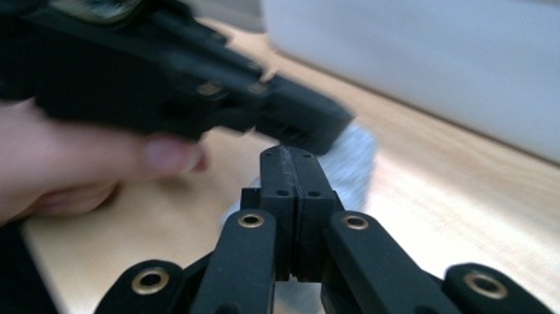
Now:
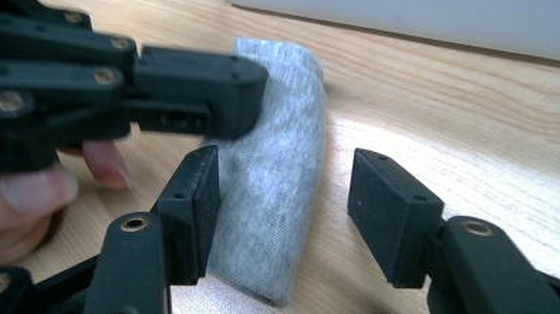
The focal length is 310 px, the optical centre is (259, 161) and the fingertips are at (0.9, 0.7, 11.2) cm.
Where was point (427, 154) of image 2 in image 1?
[413, 184]
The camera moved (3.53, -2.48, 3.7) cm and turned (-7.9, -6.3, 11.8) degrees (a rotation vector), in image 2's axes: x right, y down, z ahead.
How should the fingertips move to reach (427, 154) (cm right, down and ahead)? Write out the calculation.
Same point in image 1: (413, 184)
Lens distortion: small
With the camera's turn undone = (413, 184) rotated by (7.9, 6.3, -11.8) degrees = (456, 104)
Parallax in y = 104 - 154 = -50 px
Pixels from centre = 104 - 161 = -57 px
Depth = (focal length * move down - pixels from centre * move ahead) / parallax = (310 * (-2.48) - (-57) * 3.7) / (-50) = (-768.8 - (-210.9)) / (-50) = -557.9 / (-50) = 11.2 cm
Right of the camera = (x - centre x) * depth / focal length = (427 - 259) * 11.2 / 310 = 6.1 cm
Down from the camera = (y - centre y) * depth / focal length = (154 - 161) * 11.2 / 310 = -0.3 cm
From the fingertips = (right, down, depth) - fingertips = (6.1, -0.3, 11.2) - (0.9, 0.7, 11.2) = (5.2, -1.0, 0.0) cm
If I closed now, would that point be between the fingertips? no
